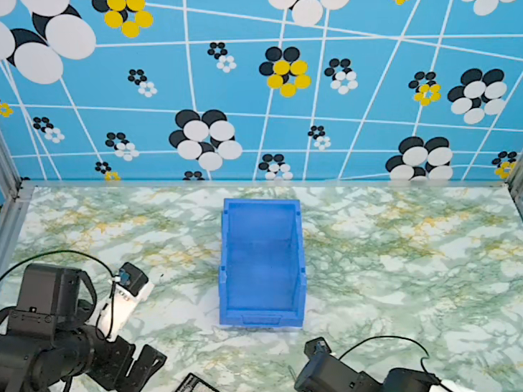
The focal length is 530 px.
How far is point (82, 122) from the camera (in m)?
1.14
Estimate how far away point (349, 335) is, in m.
0.98
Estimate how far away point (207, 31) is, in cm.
98.5
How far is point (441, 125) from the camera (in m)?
1.13
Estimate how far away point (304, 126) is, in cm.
115.1
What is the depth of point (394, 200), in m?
1.19
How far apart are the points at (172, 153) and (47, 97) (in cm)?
29.0
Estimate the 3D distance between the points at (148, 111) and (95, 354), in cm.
62.0
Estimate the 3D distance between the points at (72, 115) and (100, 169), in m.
0.16
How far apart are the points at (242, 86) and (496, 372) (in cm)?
72.0
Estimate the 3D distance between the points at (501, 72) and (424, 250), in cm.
38.2
